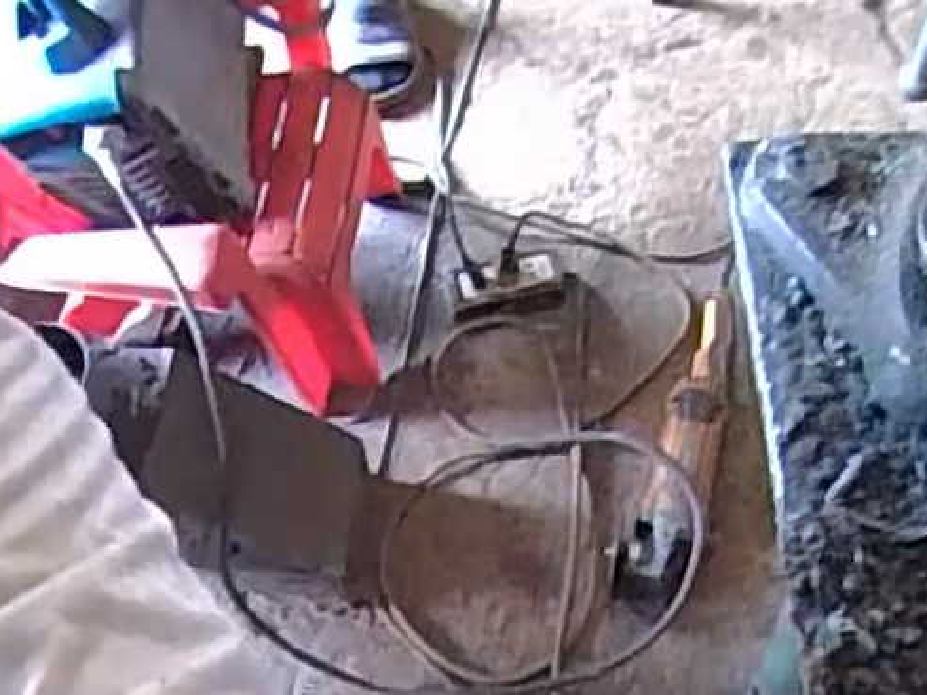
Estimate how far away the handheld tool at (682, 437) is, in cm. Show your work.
Edges: (728, 297), (617, 599)
Physical size across the view ≈ 33.5 cm
Size in pixels = √((728 − 617)² + (599 − 297)²) = 322 px
Focal length ≈ 1310 px
Distance from the camera = focal length × physical size / size in pixels = 1310 × 33.5 / 322 = 136.3 cm
